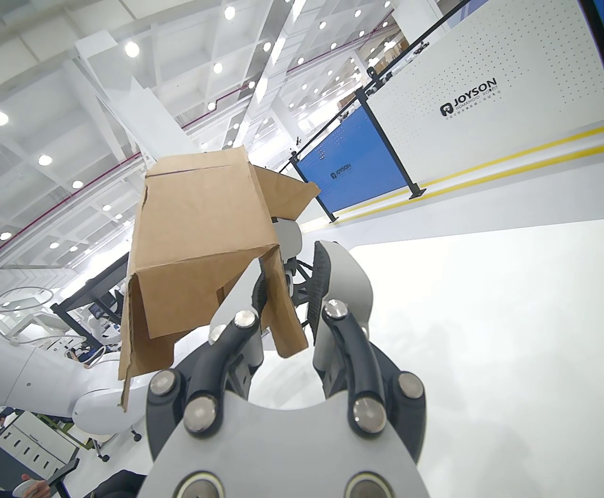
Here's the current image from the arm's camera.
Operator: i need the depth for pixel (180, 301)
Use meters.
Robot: 0.134
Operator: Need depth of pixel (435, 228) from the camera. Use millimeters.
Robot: 1415
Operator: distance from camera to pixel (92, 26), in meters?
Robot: 2.476
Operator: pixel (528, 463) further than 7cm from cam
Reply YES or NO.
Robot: YES.
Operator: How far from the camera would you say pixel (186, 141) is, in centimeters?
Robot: 345.4
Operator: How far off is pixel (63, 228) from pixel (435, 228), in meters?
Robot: 6.121
